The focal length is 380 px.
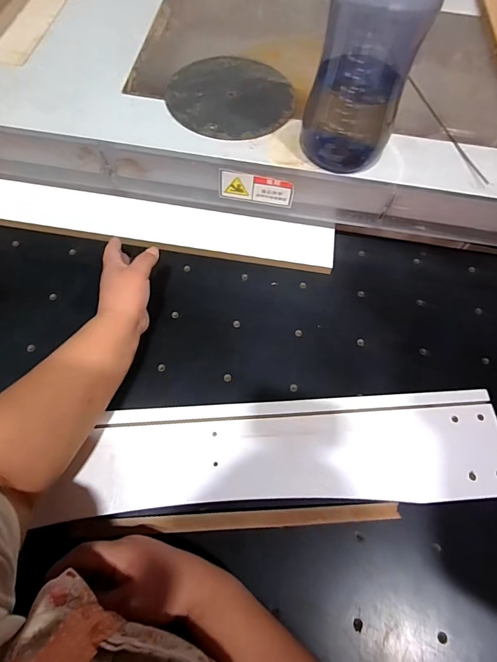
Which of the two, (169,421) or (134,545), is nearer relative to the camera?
(134,545)

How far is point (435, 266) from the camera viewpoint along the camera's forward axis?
1.833 ft

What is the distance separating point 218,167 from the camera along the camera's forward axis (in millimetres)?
482

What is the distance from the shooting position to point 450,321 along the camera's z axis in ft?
1.698

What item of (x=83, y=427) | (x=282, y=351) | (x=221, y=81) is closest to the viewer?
(x=83, y=427)

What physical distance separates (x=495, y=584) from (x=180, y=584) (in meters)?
0.326

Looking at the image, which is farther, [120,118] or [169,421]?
[120,118]

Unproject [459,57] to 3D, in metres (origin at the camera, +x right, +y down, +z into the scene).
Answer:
(0.339, -0.439, 0.606)

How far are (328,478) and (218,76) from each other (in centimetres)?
56.3

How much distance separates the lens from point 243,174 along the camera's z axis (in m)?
0.488

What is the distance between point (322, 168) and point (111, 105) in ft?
0.989

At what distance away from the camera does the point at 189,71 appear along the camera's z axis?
55.1 cm

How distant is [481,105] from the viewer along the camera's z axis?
56.5cm

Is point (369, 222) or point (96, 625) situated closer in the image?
point (96, 625)

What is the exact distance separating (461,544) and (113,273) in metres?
0.485

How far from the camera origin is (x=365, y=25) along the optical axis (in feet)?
1.170

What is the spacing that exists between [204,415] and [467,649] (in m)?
0.345

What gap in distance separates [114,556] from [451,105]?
2.369 feet

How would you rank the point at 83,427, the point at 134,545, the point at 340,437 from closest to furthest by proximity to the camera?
the point at 134,545, the point at 83,427, the point at 340,437

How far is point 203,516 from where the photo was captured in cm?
39.8

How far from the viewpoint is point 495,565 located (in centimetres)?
39.9

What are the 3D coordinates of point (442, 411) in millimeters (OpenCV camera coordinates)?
(232, 96, 451)

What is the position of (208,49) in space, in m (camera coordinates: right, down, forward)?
(-0.061, -0.428, 0.574)
